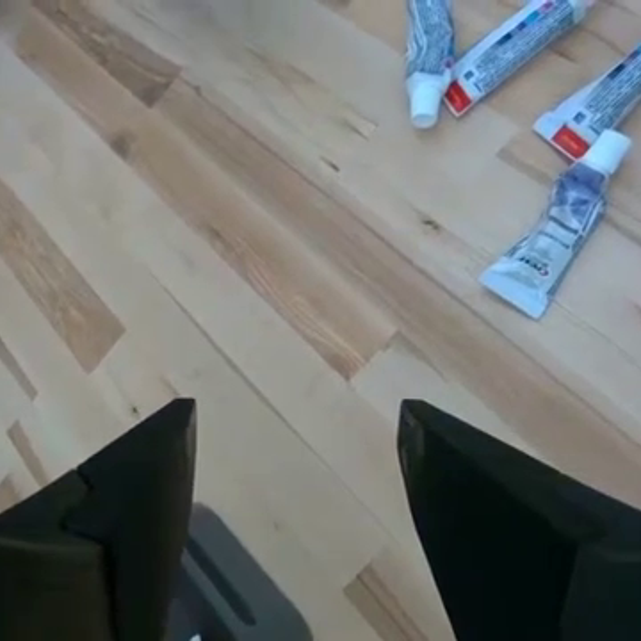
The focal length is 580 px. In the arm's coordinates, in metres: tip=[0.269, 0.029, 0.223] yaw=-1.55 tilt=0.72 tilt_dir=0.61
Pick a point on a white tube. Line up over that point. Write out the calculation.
White tube: at (430, 43)
Going straight down, the gripper lands at: (454, 442)
Offset right in the image ~ 0.007 m, ignoring height (the point only appears left of the landing spot because of the viewpoint)
Offset up in the image ~ 0.233 m
Image right, in the arm's axes = (cos(yaw), sin(yaw)) = (cos(-1.55), sin(-1.55)) = (0.021, -1.000)
Image up, in the arm's axes = (-sin(yaw), cos(yaw)) = (1.000, 0.021)
Move = offset right * image right + offset up * image up = 0.007 * (0.021, -1.000) + 0.233 * (1.000, 0.021) = (0.233, -0.002) m
Goal = tip + move = (0.269, 0.029) + (0.233, -0.002) = (0.502, 0.027) m
Length of the move = sqrt(0.233**2 + (-0.002)**2) = 0.233 m
Lined up before moving (within 0.02 m)? 0.233 >= 0.02, so no
